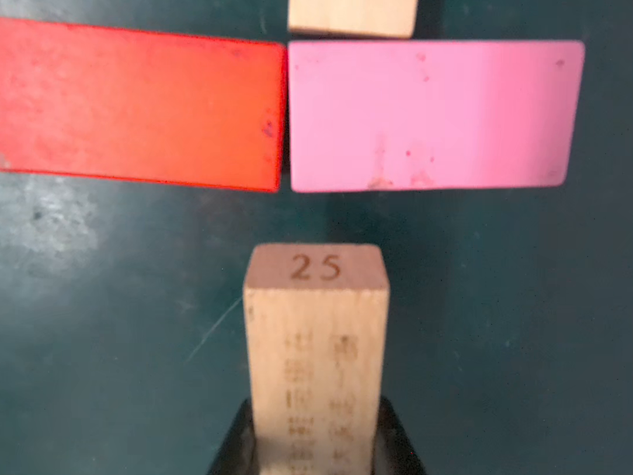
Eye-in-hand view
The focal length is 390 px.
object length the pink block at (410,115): 6 cm
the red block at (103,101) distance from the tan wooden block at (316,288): 6 cm
